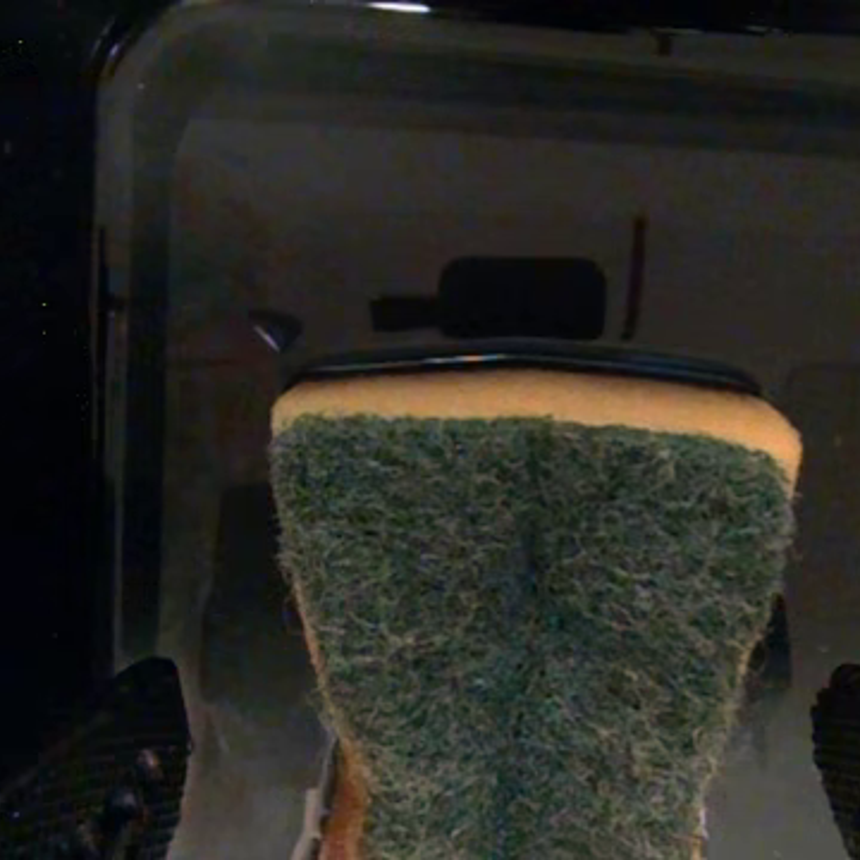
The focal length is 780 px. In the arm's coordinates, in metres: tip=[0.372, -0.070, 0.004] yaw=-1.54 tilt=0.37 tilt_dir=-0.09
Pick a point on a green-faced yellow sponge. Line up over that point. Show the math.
Green-faced yellow sponge: at (533, 596)
Where the gripper would land: (495, 705)
Offset right in the picture ≈ 0.004 m
Offset up in the picture ≈ 0.018 m
Picture right, in the arm's axes = (cos(yaw), sin(yaw)) = (cos(-1.54), sin(-1.54)) = (0.031, -1.000)
Picture up, in the arm's axes = (-sin(yaw), cos(yaw)) = (1.000, 0.031)
Move = offset right * picture right + offset up * picture up = 0.004 * (0.031, -1.000) + 0.018 * (1.000, 0.031) = (0.018, -0.003) m
Goal = tip + move = (0.372, -0.070) + (0.018, -0.003) = (0.390, -0.073) m
Length of the move = sqrt(0.018^2 + (-0.003)^2) = 0.018 m
Lined up before the move (within 0.02 m)? 0.018 < 0.02, so yes
